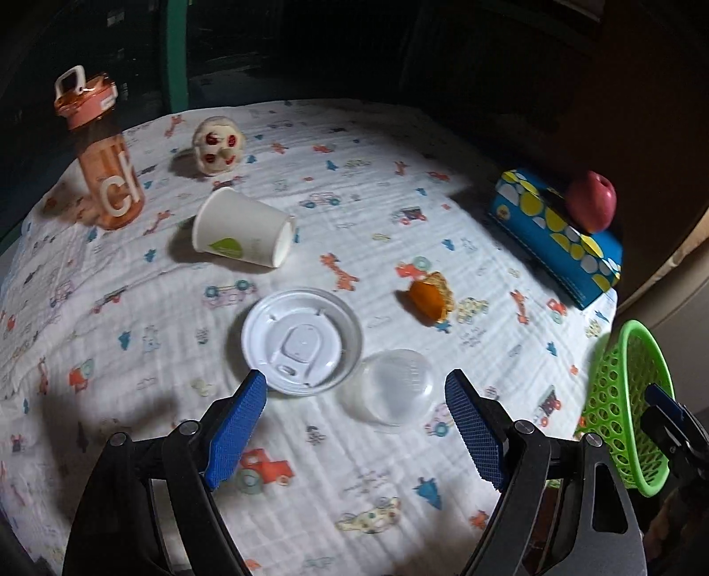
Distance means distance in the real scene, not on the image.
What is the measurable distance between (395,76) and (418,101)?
0.372 ft

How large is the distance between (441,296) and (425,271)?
0.05 m

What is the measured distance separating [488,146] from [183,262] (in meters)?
0.71

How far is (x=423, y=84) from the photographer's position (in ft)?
1.96

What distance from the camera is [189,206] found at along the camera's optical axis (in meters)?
0.29

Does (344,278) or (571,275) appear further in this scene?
(571,275)

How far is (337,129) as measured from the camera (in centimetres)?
47.3

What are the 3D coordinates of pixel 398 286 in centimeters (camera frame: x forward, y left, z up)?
(27.6, -4.6, 1.5)

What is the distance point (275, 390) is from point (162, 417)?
0.335 feet

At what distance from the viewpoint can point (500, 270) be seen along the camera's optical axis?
12.43 inches

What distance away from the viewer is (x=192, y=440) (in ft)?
0.21

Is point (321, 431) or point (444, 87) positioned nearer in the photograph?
point (321, 431)

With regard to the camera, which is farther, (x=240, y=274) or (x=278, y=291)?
(x=240, y=274)

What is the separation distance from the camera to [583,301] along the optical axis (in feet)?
0.97

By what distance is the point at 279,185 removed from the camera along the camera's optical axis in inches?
13.36

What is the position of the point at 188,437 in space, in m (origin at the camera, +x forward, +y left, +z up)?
(0.065, 0.051, -0.042)

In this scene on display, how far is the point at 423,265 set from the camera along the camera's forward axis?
29.7 cm
